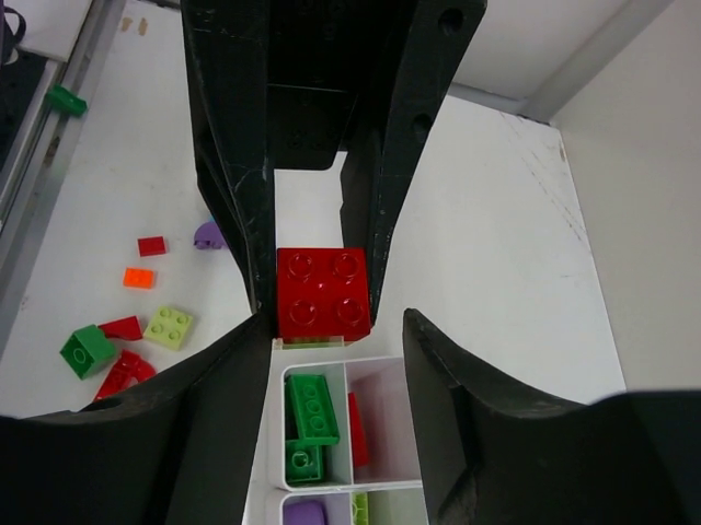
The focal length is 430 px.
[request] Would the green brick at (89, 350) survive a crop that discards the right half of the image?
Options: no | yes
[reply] yes
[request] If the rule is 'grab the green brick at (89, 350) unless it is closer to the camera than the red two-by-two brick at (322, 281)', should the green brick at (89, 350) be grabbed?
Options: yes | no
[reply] yes
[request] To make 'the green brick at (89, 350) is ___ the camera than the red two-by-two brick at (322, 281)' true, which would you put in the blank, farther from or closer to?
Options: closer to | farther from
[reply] farther from
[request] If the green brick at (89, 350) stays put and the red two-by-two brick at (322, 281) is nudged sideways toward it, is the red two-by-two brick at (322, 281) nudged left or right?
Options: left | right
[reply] left
